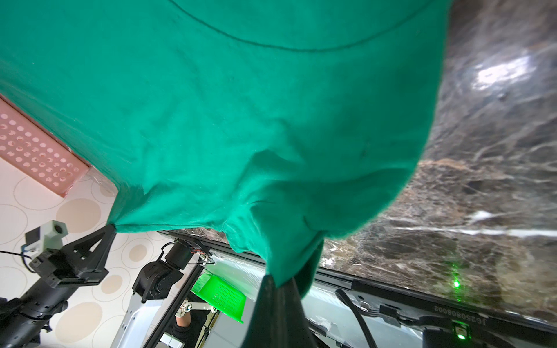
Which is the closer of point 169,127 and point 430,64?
point 430,64

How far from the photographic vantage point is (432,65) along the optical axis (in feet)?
0.231

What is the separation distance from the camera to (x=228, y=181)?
184 mm

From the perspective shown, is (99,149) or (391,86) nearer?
(391,86)

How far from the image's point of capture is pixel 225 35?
9.0 centimetres

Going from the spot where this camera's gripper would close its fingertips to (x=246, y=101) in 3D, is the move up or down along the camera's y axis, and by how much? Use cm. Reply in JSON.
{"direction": "up", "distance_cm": 8.8}

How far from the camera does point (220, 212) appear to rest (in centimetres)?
25.3

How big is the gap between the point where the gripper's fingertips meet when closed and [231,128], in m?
0.091

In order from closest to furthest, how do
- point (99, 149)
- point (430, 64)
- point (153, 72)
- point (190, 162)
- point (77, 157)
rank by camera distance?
1. point (430, 64)
2. point (153, 72)
3. point (190, 162)
4. point (99, 149)
5. point (77, 157)

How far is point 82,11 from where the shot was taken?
119mm

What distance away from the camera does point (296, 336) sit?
59 mm

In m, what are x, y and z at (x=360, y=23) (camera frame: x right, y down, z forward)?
(0.029, -0.049, 0.068)

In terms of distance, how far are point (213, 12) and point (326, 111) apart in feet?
0.213

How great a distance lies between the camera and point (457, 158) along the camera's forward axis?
0.089 metres

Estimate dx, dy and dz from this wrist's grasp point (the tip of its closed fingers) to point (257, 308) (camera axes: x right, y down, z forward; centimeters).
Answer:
(-0.8, -0.4, -2.4)

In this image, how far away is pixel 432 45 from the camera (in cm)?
6.6

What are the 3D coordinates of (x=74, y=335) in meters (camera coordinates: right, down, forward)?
(-0.636, 0.477, 0.611)

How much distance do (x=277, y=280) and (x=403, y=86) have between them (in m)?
0.090

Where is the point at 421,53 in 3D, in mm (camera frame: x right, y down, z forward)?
(51, -40, 69)

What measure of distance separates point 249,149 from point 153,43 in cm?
7.9

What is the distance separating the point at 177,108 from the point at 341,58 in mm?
117

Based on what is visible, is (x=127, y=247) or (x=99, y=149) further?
(x=127, y=247)

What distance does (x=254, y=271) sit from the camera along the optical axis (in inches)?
17.51

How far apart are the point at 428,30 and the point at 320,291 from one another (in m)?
0.333

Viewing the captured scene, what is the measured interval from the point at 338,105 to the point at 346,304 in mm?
249

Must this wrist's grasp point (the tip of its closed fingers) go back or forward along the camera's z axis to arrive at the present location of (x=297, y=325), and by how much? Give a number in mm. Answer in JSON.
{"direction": "back", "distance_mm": 32}

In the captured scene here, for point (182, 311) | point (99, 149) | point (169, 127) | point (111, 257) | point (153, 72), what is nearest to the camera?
point (153, 72)
